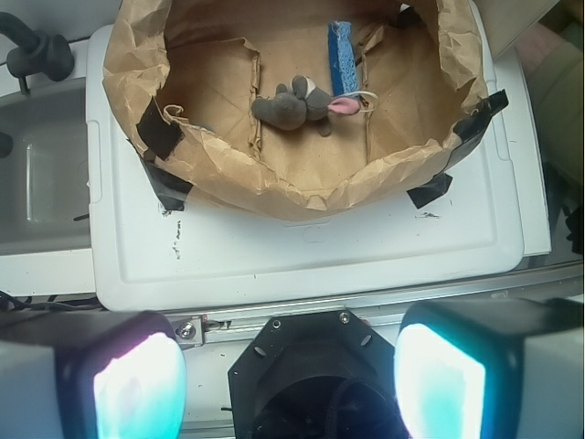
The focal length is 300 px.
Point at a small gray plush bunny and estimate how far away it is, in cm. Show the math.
Position in the image: (302, 104)
Edge pixels: (296, 128), (315, 85)
Span in the image = sqrt((315 - 296)^2 + (128 - 85)^2) = 47 px
Actual span ≈ 3.7 cm
Distance from the camera = focal length * actual span / span in the image = 300 * 3.7 / 47 = 23.6 cm
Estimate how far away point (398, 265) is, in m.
0.271
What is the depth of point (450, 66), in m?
0.186
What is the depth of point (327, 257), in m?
0.274
